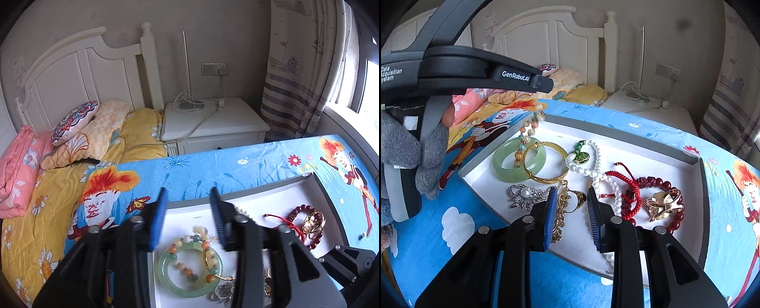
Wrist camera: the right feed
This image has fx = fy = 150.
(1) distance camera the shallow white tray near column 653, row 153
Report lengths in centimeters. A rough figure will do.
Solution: 18cm
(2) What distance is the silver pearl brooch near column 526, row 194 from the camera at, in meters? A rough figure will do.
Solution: 0.15m
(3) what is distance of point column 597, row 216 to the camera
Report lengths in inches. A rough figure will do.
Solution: 3in
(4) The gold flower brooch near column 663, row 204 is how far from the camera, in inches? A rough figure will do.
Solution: 5in
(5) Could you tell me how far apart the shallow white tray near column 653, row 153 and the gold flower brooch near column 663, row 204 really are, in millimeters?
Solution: 90mm
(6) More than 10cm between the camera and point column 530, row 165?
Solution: yes
